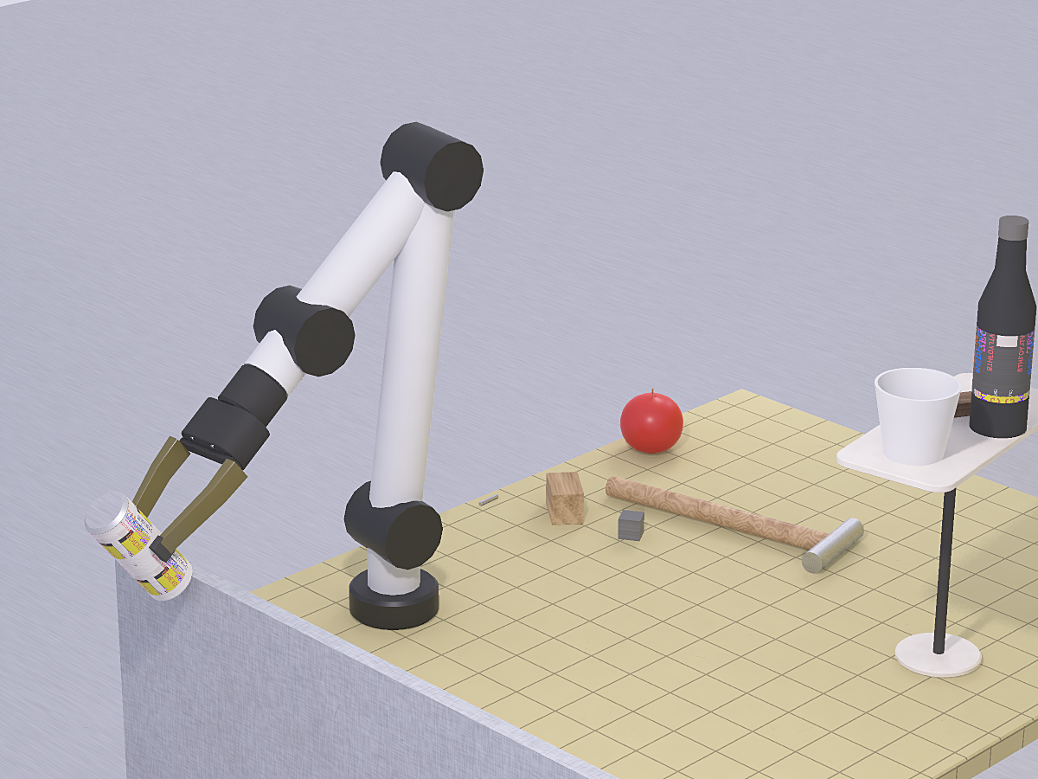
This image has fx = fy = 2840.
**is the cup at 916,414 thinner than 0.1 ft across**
no

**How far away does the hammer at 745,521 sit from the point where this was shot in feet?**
11.1 ft

